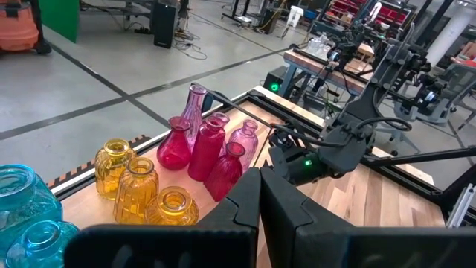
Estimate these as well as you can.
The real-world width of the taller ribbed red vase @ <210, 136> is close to 4.7cm.
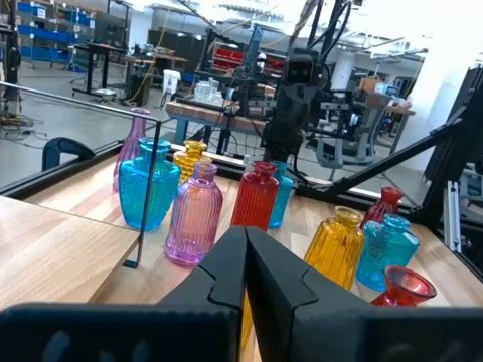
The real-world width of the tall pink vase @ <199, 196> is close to 5.7cm.
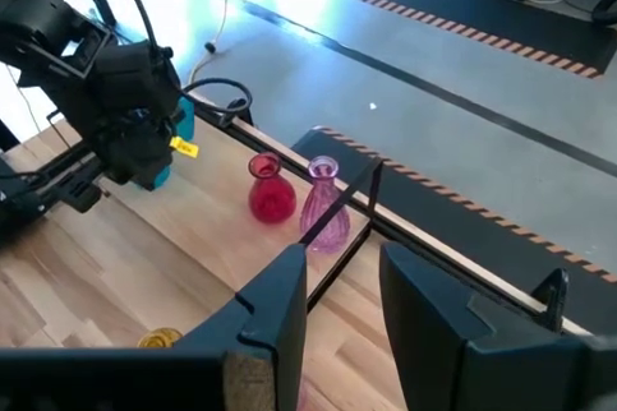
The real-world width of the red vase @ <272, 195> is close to 5.6cm.
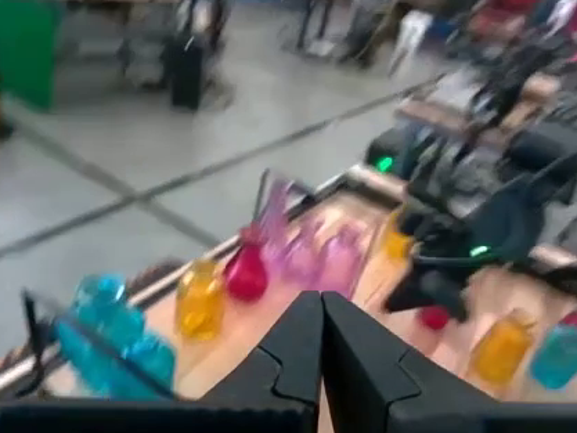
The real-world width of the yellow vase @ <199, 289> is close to 5.5cm.
